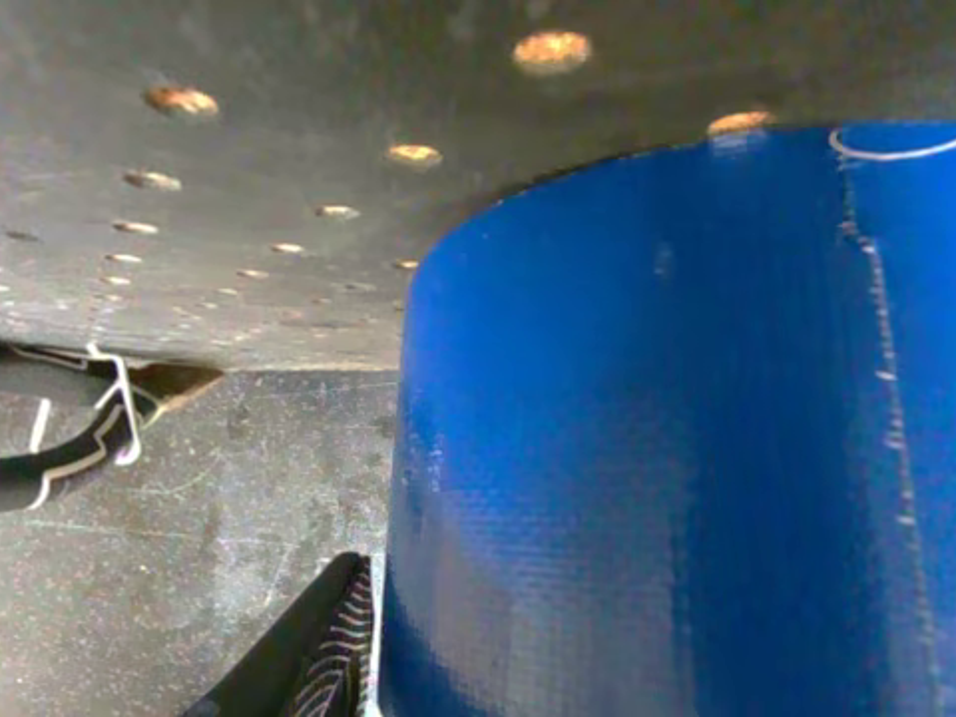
Q1. In this wrist-cam shot, is the blue tape roll located at (x=719, y=439) on the left or the right side of the fingers?
A1. Right

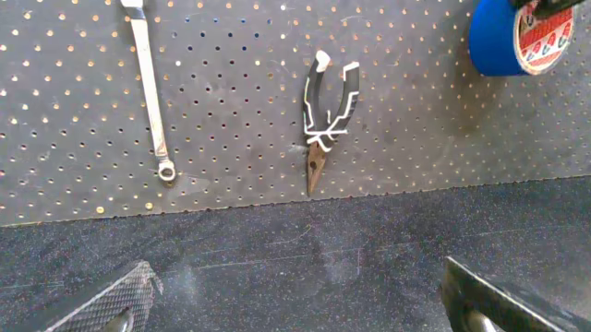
Q2. In this wrist-cam shot, is the hanging pliers on the left or the right side of the fingers?
A2. Right

